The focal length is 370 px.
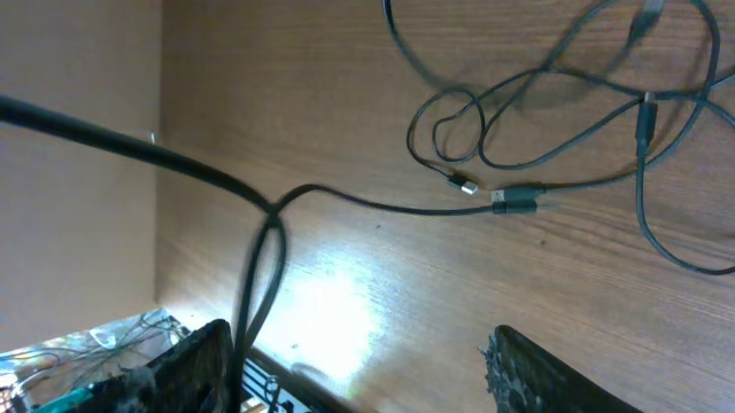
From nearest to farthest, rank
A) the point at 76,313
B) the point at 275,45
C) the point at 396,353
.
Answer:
the point at 396,353
the point at 275,45
the point at 76,313

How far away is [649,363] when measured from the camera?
0.999 feet

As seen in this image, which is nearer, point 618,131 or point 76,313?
point 618,131

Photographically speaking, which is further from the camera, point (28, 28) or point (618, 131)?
point (28, 28)

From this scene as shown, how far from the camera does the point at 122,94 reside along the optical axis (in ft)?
2.348

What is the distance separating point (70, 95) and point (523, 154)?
752mm

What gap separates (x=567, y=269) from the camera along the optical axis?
336mm

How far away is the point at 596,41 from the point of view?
0.310 meters

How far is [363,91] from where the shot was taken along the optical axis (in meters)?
0.458

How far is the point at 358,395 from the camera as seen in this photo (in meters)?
0.502

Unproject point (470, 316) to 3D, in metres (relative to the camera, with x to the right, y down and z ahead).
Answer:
(0.113, 0.118, 0.397)

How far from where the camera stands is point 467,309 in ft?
1.305

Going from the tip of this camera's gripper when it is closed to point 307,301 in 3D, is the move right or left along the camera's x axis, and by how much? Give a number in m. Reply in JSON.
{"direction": "left", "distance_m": 0.083}

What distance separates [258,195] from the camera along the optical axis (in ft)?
1.959

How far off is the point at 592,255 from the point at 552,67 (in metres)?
0.170

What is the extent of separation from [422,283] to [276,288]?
26.4 cm

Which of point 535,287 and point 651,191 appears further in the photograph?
point 535,287

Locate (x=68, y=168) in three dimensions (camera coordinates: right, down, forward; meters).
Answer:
(-0.544, -0.069, 0.678)

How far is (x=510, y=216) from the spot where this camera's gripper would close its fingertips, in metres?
0.306

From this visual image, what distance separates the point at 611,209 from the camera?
0.313 metres

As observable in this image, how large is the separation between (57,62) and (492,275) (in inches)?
30.37

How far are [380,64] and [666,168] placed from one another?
29.8 centimetres

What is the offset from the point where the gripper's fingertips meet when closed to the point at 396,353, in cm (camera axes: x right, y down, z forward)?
(4.0, 14.8, 36.3)

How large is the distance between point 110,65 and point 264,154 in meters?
0.385

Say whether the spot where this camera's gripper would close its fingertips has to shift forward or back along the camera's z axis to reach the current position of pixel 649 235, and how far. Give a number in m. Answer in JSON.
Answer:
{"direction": "forward", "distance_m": 0.201}

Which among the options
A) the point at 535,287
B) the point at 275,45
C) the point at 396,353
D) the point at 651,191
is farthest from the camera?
the point at 275,45

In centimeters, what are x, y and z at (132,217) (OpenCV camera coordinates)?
(-49.2, 2.5, 78.6)
